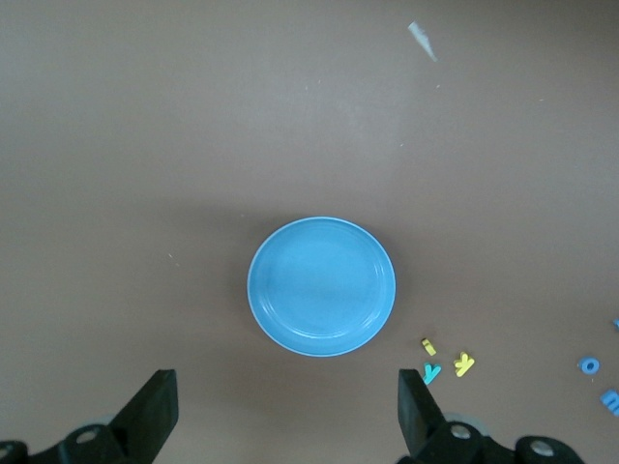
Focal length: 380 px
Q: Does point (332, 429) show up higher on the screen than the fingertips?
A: no
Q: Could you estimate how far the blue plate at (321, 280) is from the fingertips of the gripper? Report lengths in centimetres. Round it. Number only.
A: 36
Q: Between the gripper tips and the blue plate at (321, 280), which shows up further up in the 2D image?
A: the blue plate at (321, 280)
